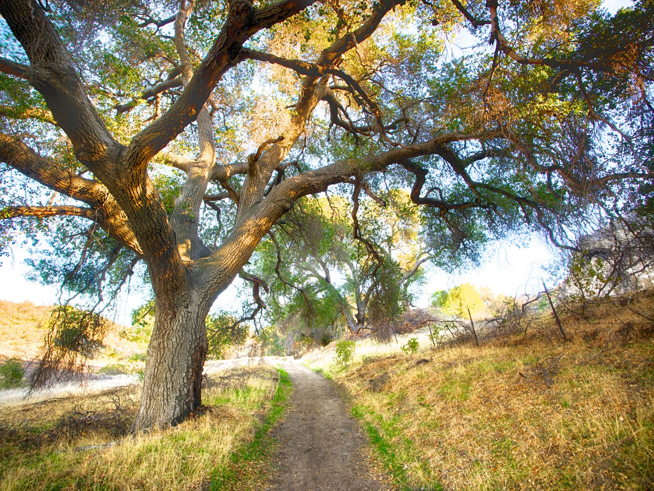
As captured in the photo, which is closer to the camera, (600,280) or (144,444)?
(144,444)

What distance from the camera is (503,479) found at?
3.30m

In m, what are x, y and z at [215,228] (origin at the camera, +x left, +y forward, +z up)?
(4.00, 10.68, 0.60)

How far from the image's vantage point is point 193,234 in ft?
23.2

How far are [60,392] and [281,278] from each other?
10.4 meters

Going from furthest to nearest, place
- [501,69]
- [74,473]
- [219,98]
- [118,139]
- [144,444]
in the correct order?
[219,98]
[118,139]
[501,69]
[144,444]
[74,473]

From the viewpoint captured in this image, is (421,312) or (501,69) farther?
(421,312)

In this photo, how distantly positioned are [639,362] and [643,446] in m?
2.42

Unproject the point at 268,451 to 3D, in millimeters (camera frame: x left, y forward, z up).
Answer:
(1072, 5450, -3722)

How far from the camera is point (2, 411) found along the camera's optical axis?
794 centimetres

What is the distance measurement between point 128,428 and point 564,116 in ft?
30.5

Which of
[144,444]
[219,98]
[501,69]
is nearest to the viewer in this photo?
[144,444]

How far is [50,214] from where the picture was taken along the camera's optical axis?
17.0ft

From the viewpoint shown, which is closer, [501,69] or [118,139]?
[501,69]

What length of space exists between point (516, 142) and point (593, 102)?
2.53 meters

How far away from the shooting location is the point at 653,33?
175 inches

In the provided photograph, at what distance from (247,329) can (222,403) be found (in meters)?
4.01

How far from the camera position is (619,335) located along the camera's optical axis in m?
5.86

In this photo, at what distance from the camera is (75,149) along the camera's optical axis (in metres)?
4.10

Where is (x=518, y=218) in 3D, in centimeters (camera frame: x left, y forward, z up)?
(-563, 913, 79)

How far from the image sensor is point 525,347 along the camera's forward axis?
7654 millimetres

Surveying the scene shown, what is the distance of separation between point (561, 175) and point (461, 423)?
166 inches

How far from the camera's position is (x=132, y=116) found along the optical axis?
791 centimetres
